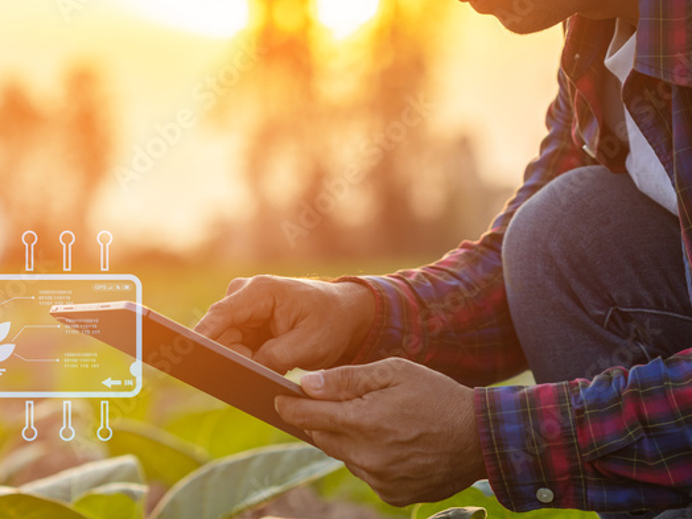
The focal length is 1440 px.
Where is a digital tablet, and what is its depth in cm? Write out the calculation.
Position in the image: (186, 358)
Edge pixels: (54, 305), (311, 443)
Span in the image = √((311 − 54)² + (443 − 305)²) = 292 px
True span ≈ 22.6 cm
Depth = focal length × true span / span in the image = 1440 × 22.6 / 292 = 111.5 cm
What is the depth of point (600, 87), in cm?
135.9
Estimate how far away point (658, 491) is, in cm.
110.8
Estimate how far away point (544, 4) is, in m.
1.20
